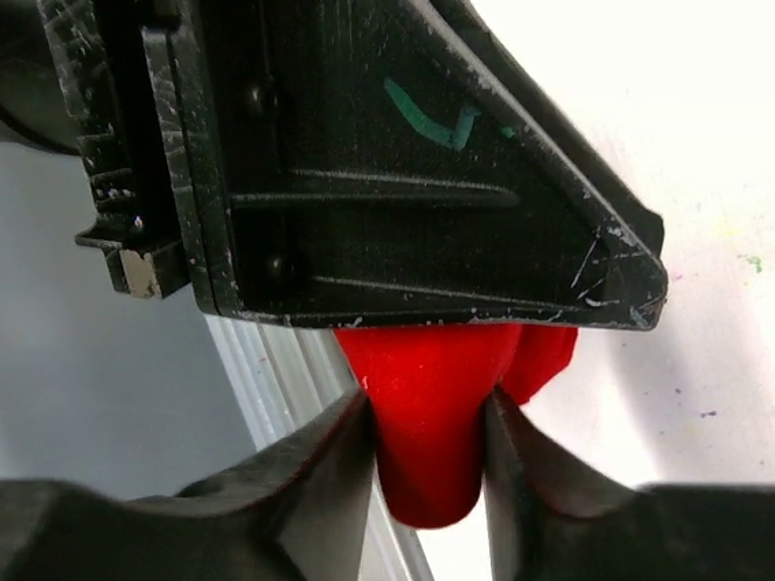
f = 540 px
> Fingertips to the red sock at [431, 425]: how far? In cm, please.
2.9 centimetres
